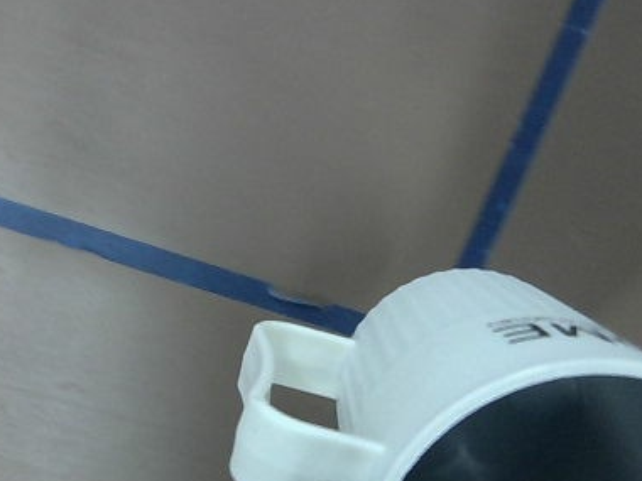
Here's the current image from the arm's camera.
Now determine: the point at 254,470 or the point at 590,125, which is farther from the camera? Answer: That's the point at 590,125.
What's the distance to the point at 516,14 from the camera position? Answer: I'd estimate 26.2 centimeters.
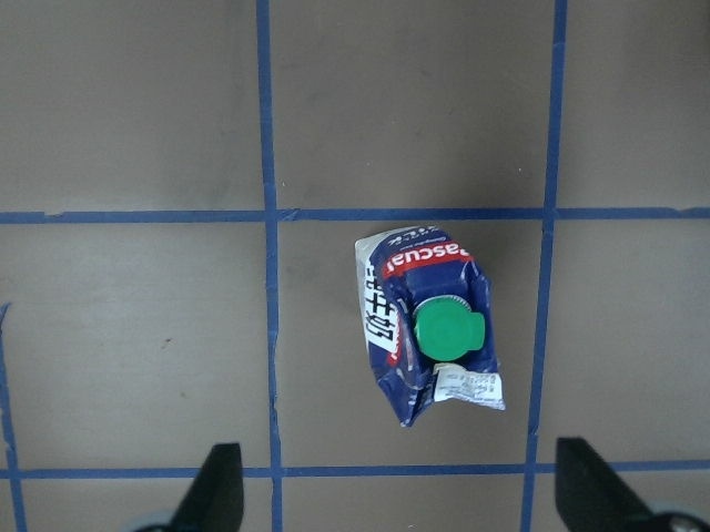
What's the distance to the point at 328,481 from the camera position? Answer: I'd estimate 48.5 centimeters.
